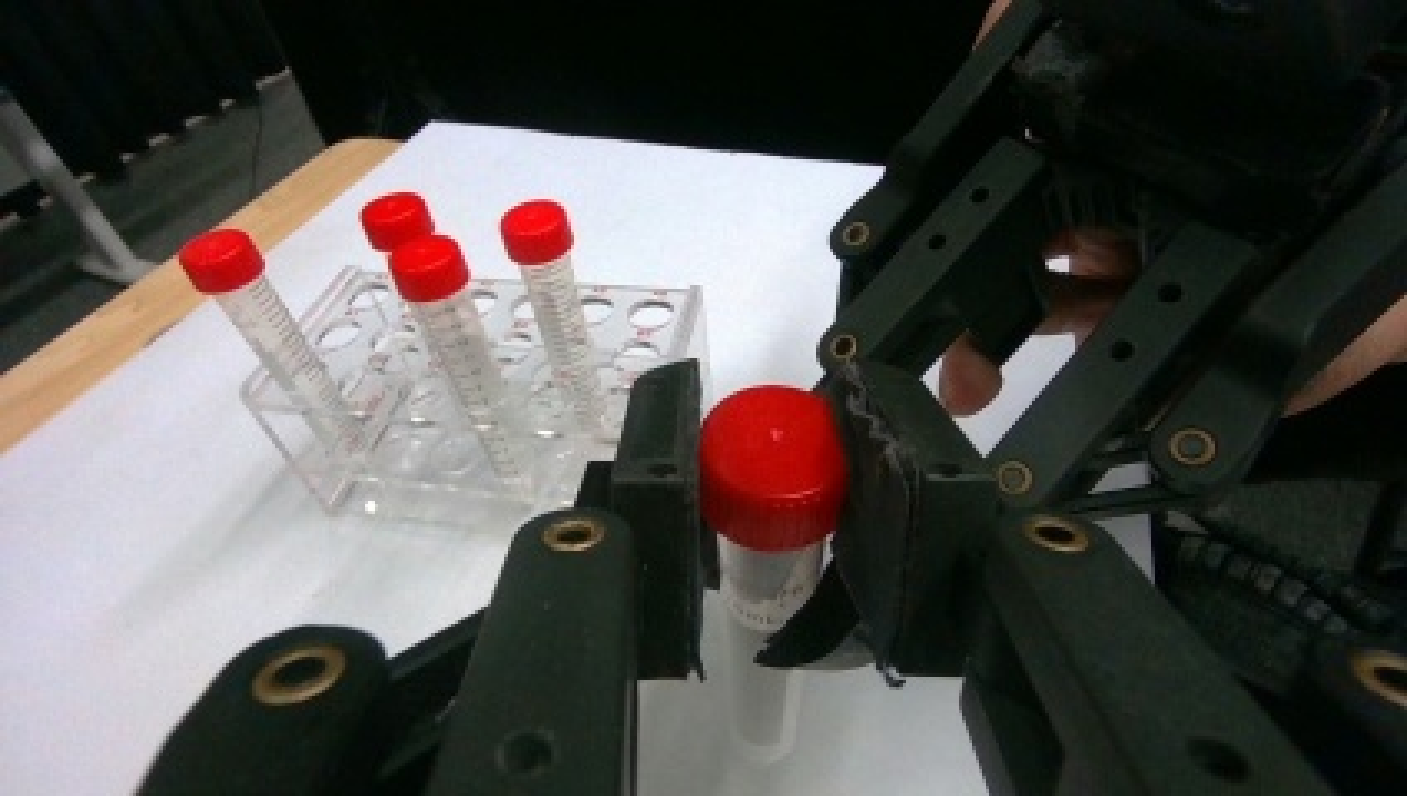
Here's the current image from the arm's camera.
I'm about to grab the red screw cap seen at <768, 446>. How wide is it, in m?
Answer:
0.017 metres
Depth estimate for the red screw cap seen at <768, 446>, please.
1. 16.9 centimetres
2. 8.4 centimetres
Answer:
2
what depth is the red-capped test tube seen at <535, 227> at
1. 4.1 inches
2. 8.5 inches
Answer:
2
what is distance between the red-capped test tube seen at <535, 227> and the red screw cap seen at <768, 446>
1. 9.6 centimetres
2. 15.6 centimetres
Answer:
2
